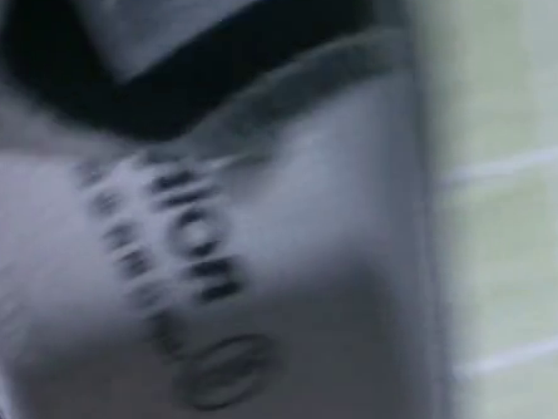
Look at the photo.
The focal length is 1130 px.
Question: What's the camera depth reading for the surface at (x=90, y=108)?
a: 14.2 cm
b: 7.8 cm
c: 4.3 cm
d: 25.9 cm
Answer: a

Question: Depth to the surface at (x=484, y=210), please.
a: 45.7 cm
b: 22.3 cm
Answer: b

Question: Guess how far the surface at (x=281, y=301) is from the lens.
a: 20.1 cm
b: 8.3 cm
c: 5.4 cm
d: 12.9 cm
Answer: a

